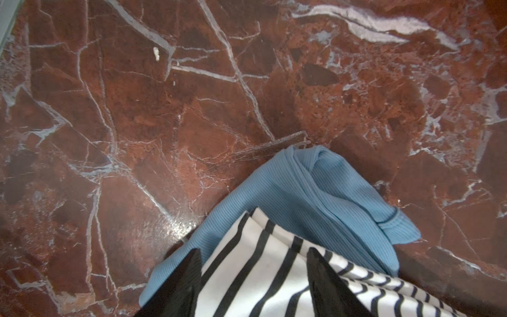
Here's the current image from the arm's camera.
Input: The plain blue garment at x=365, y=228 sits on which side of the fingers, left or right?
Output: Right.
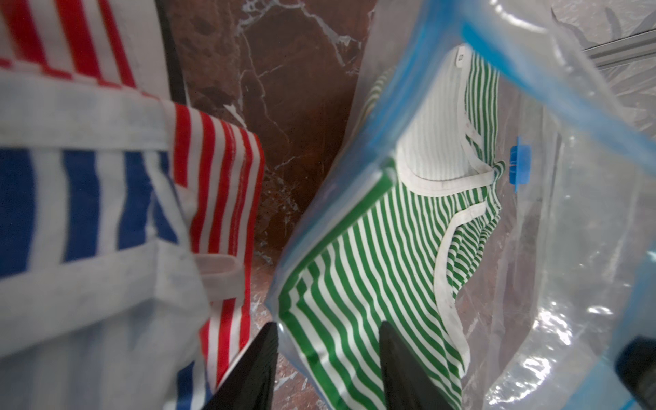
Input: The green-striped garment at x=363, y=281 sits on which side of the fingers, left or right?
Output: Right.
